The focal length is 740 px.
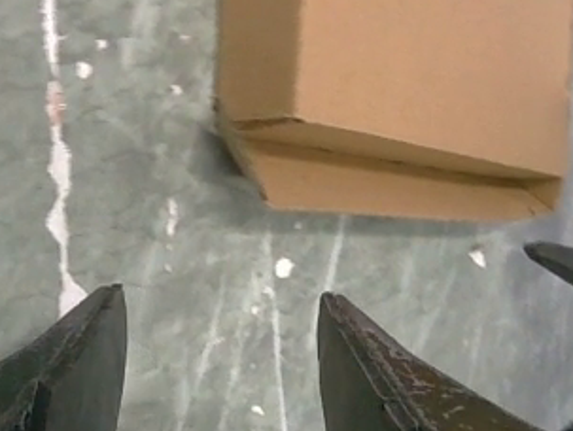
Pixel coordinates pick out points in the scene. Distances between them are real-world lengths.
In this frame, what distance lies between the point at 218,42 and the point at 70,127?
0.057 meters

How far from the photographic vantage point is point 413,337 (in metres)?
0.312

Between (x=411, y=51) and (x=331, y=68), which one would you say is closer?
(x=331, y=68)

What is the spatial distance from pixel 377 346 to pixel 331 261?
14.4 centimetres

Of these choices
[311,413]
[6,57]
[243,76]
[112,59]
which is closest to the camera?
[6,57]

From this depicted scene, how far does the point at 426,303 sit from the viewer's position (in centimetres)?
31.9

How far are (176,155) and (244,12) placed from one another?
45 mm

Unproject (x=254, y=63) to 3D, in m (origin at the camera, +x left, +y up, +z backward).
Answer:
(0.009, 0.042, -0.206)

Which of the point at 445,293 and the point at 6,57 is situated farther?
the point at 445,293

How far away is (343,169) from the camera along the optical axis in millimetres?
247

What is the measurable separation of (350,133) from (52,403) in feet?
0.478

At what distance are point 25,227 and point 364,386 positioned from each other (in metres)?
0.097

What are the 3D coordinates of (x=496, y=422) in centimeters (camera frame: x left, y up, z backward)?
(-2.4, -2.4, -8.8)

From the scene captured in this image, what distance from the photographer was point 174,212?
0.207 meters

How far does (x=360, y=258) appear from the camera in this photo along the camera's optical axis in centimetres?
27.9

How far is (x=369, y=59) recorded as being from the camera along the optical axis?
0.725 feet

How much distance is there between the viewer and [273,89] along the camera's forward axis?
0.660 ft

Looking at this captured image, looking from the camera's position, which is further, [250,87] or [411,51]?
[411,51]

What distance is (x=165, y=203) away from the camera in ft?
0.669

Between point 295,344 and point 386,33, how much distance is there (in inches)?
4.15

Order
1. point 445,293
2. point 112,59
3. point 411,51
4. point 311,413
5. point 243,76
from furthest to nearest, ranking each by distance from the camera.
point 445,293
point 311,413
point 411,51
point 243,76
point 112,59

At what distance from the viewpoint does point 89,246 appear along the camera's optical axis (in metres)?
0.185

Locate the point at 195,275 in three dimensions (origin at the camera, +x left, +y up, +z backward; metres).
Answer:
(0.027, -0.017, -0.214)
